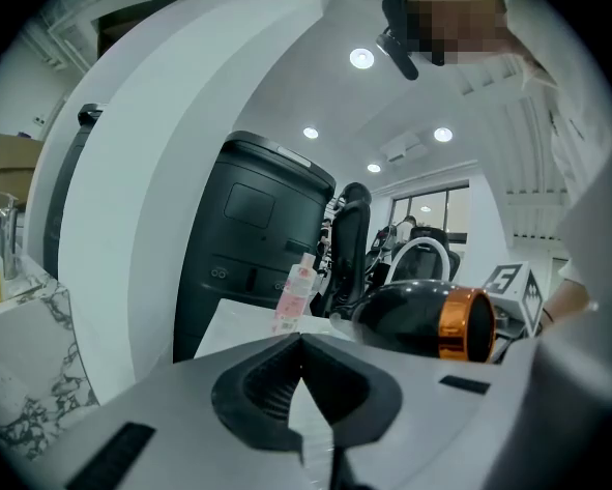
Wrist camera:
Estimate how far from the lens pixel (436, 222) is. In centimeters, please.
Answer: 456.7 cm
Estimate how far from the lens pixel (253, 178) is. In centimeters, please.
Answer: 52.8 cm
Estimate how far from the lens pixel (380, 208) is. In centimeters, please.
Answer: 685.2 cm
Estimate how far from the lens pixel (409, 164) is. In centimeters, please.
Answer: 508.6 cm
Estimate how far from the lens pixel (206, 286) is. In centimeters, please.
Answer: 46.3 cm
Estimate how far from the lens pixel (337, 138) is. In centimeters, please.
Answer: 517.5 cm
